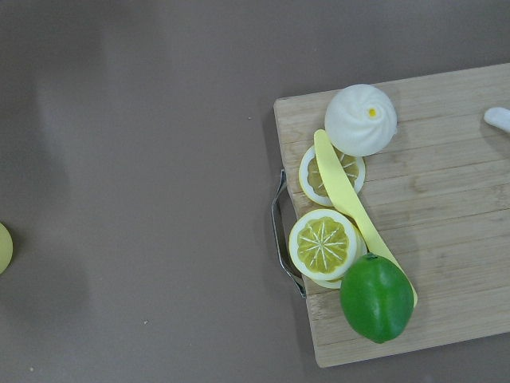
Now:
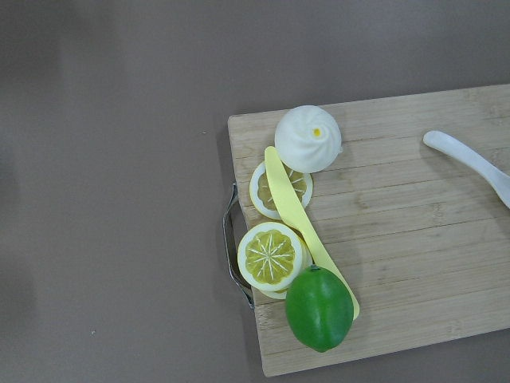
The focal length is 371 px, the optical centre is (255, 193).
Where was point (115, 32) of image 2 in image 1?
[156, 18]
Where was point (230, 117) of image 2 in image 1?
[277, 100]
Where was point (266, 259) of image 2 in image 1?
[319, 248]
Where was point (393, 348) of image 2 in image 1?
[453, 338]
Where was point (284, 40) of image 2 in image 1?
[331, 16]
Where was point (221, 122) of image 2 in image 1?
[267, 106]
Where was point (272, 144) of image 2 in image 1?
[322, 127]
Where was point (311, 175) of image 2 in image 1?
[363, 158]
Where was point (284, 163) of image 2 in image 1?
[334, 147]
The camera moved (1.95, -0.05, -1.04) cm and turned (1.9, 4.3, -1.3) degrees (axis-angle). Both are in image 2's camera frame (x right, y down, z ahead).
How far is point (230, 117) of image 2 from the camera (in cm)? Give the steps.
Match in image 1: (277, 100)
Lens distortion: small
With the camera's turn undone = (277, 100) rotated by (-1.9, -4.3, 1.3) degrees = (251, 113)
Shift in x = 251 - 230 = 21 px
Pixels from centre = 251 - 255 = -4 px
Depth = (focal length · move right - pixels from centre · move ahead) / shift = (371 · 1.95 - (-4) · (-1.04)) / 21 = (723.45 - 4.16) / 21 = 719.29 / 21 = 34.3 cm
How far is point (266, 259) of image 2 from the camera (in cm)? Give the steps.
Match in image 1: (319, 248)
Lens distortion: small
With the camera's turn undone = (319, 248) rotated by (-1.9, -4.3, 1.3) degrees = (290, 261)
Shift in x = 290 - 266 = 24 px
Pixels from centre = 290 - 255 = 35 px
Depth = (focal length · move right - pixels from centre · move ahead) / shift = (371 · 1.95 - 35 · (-1.04)) / 24 = (723.45 - (-36.4)) / 24 = 759.85 / 24 = 31.7 cm
